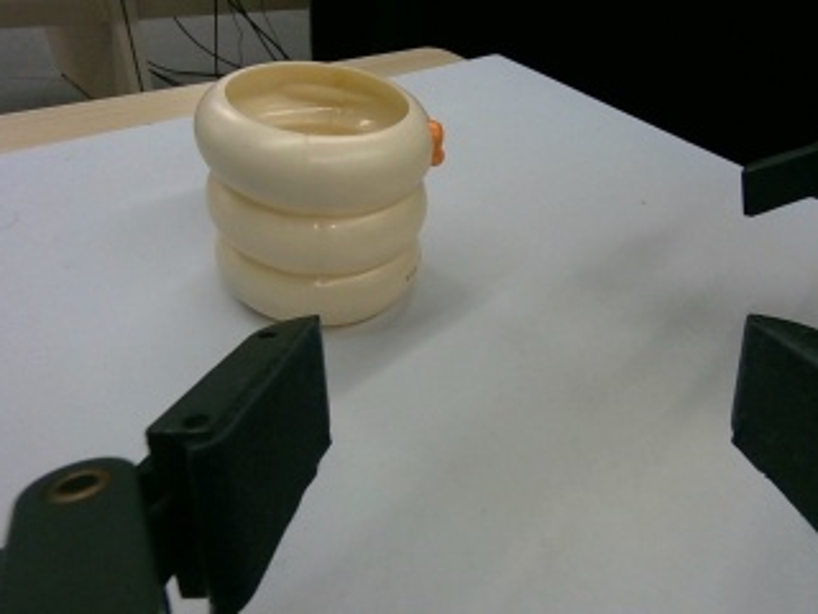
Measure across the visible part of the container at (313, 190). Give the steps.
Real span ≈ 9.5 cm
Opposite edges: (208, 194), (425, 194)
Apparent span = 425 - 208 = 217 px
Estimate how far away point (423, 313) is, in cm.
30.3
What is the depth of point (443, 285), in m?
0.324
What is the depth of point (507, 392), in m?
0.271
